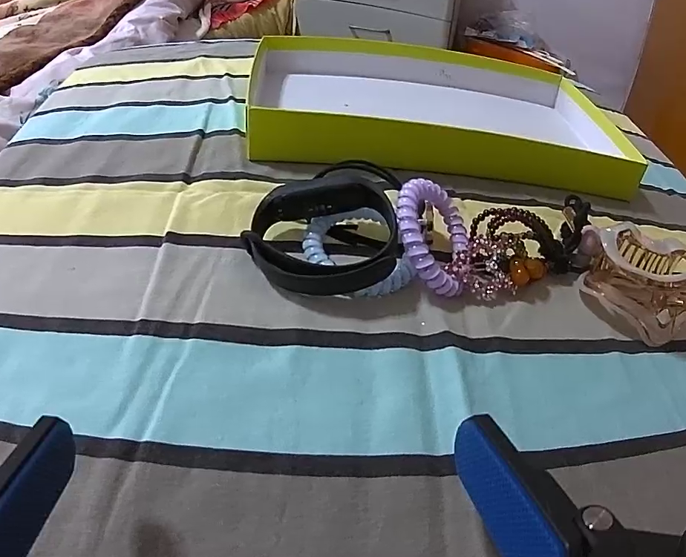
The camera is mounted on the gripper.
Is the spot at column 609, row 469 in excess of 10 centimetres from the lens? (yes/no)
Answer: Yes.
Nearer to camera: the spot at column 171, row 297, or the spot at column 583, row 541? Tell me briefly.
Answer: the spot at column 583, row 541
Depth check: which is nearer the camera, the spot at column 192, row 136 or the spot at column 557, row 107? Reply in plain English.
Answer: The spot at column 192, row 136, by the look of it.
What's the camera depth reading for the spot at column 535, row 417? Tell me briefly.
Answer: Estimated at 16.2 centimetres.
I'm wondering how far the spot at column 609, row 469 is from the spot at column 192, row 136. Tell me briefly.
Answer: Around 28.9 centimetres, point to point.
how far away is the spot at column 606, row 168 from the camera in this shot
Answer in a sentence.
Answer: The spot at column 606, row 168 sits about 27.0 centimetres away.
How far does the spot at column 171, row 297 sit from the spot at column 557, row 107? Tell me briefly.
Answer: Close to 38.7 centimetres.
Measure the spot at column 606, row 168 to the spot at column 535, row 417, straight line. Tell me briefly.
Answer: About 19.7 centimetres apart.
